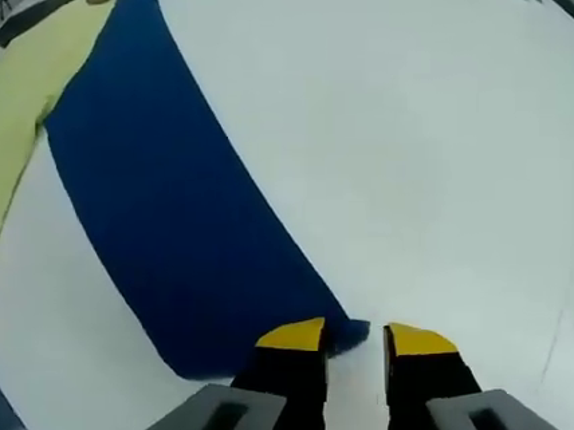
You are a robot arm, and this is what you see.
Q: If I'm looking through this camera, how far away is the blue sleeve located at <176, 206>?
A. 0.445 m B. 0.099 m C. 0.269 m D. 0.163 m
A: D. 0.163 m
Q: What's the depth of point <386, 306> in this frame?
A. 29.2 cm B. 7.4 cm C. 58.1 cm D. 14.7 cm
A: D. 14.7 cm
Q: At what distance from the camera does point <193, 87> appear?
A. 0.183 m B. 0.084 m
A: A. 0.183 m
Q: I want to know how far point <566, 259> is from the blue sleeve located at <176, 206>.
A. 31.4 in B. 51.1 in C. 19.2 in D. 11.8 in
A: D. 11.8 in
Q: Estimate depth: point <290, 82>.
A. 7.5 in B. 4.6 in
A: A. 7.5 in
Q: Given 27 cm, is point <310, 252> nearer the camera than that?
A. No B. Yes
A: B. Yes
